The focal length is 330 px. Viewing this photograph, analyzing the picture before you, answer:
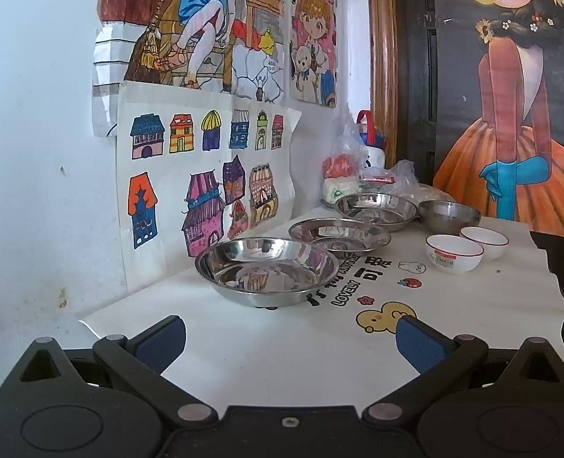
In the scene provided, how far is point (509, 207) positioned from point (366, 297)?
87.1cm

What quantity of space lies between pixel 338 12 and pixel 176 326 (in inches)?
35.47

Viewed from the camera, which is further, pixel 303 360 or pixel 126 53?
pixel 126 53

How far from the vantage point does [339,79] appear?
31.14 inches

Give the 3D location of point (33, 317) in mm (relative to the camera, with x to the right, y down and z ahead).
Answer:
(-238, 81, 236)

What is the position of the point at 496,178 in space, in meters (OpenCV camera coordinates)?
(0.703, -0.173, 0.899)

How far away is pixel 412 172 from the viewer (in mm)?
702

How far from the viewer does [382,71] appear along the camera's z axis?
787 millimetres

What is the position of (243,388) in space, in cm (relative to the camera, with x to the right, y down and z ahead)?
(-2.9, 11.8, 22.1)

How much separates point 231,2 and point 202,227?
0.34 metres

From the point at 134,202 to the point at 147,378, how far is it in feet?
1.00

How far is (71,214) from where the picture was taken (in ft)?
0.88

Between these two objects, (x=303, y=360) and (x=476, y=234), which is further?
(x=476, y=234)

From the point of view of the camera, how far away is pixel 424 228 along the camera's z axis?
2.009 ft

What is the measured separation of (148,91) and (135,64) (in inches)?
1.42

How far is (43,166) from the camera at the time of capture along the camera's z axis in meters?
0.23

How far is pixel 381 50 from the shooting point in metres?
0.77

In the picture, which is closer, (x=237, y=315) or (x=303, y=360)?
(x=303, y=360)

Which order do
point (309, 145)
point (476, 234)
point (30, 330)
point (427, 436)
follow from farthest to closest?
1. point (309, 145)
2. point (476, 234)
3. point (30, 330)
4. point (427, 436)

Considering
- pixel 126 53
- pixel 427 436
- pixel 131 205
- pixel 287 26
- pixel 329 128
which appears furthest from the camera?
pixel 329 128

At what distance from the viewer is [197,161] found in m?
0.41

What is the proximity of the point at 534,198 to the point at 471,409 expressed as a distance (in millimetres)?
1136

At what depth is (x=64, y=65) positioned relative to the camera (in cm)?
22.7
